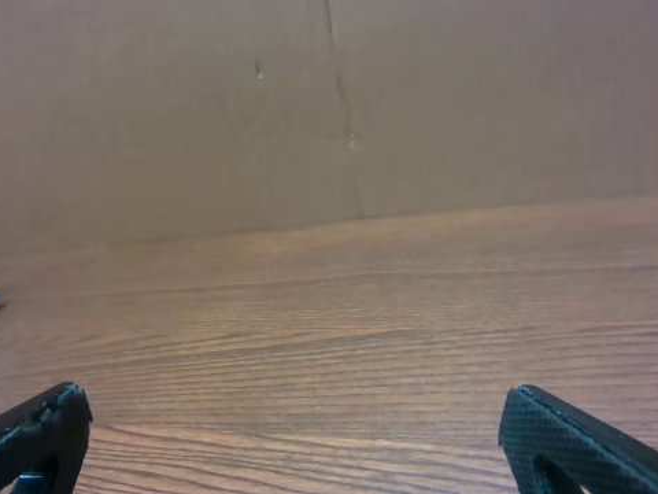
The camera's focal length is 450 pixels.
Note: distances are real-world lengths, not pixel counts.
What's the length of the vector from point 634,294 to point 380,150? 321 millimetres
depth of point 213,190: 654 millimetres
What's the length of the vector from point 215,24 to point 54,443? 563 millimetres
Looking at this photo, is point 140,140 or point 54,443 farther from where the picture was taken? Point 140,140
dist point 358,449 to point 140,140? 530 millimetres
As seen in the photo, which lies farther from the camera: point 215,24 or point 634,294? Point 215,24
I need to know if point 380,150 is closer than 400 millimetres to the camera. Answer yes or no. No
